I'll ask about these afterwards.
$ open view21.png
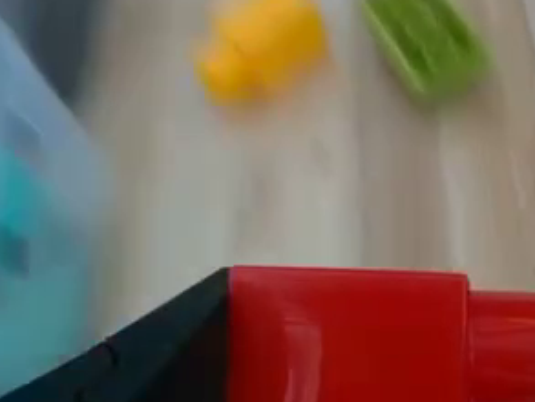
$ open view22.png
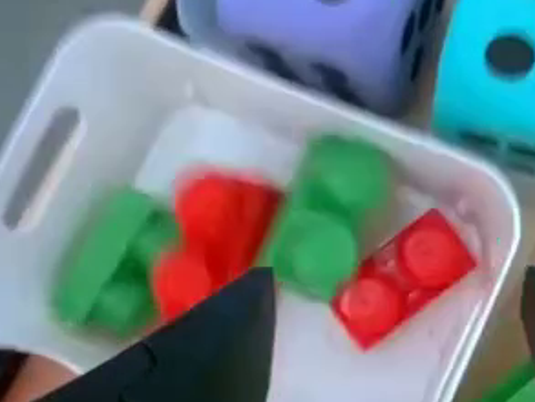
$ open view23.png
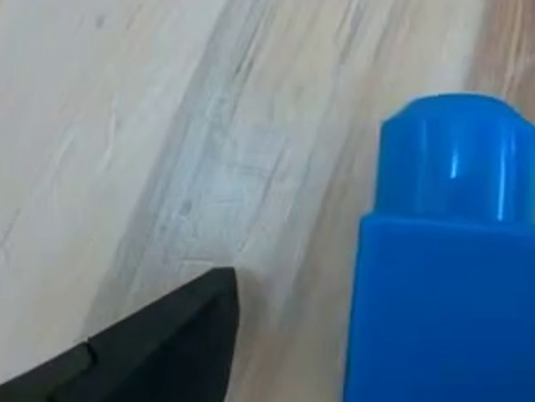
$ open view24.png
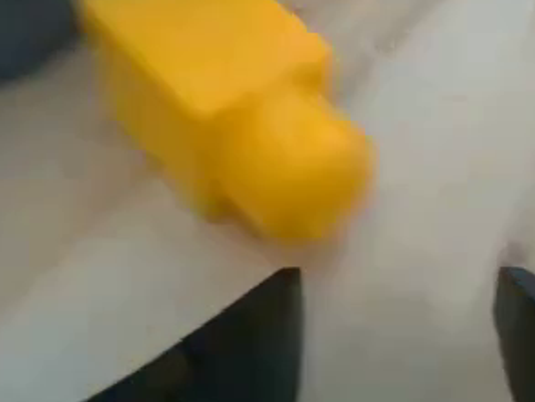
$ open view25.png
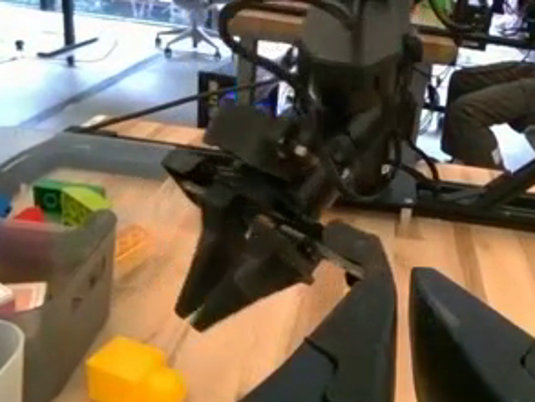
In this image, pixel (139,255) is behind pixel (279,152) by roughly 19.2 cm.
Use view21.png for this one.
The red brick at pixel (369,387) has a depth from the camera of 8.7 cm.
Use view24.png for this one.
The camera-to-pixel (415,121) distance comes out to 14.7 cm.
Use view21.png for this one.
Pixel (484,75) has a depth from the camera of 24.0 cm.
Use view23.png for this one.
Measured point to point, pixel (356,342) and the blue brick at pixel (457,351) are 1.4 cm apart.
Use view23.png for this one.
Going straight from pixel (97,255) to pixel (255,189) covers 3.3 cm.
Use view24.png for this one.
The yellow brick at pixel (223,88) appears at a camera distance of 10.5 cm.
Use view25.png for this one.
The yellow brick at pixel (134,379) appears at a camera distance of 38.1 cm.
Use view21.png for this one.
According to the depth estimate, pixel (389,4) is 24.8 cm from the camera.
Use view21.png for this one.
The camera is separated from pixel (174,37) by 31.0 cm.
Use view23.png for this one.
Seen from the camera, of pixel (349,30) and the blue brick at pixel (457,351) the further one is pixel (349,30).
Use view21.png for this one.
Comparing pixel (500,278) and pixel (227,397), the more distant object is pixel (500,278).
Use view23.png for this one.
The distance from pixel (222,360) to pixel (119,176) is 4.4 cm.
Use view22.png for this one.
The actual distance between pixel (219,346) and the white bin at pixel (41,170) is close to 22.2 cm.
